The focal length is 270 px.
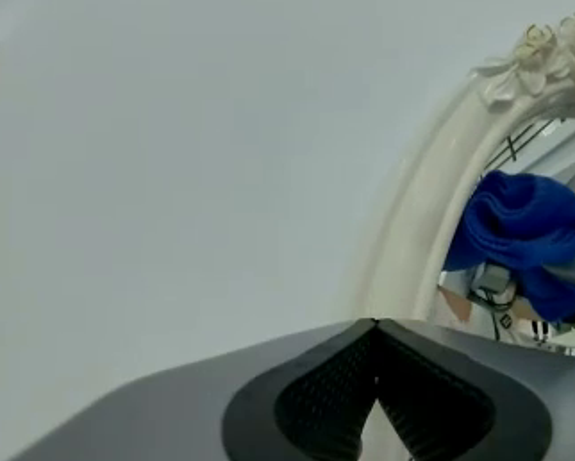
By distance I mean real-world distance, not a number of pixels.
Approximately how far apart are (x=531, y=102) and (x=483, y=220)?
114mm

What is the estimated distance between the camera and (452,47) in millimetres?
155

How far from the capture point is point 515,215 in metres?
0.10

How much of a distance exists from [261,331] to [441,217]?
121 mm

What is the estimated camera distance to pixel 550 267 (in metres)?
0.10

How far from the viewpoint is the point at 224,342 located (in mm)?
164

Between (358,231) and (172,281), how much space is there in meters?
0.12

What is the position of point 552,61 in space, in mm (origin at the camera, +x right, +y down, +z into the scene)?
(196, -128, 114)

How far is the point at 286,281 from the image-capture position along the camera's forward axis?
15.9 cm

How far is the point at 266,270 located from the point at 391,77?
0.16 meters

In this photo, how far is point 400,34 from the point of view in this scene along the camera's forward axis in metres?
0.17

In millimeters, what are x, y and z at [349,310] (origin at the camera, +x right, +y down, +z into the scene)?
(31, 43, 142)

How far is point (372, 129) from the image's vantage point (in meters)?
0.16

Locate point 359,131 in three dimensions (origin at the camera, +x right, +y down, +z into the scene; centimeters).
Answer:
(4.5, -6.4, 16.3)

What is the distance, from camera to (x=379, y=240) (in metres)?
0.14

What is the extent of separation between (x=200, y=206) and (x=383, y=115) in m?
0.14

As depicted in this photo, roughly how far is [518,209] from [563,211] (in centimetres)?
2.4

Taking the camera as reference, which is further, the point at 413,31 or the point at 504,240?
the point at 413,31

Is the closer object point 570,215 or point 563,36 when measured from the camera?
point 570,215

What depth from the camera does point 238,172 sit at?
0.18m

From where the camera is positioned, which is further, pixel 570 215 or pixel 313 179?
pixel 313 179
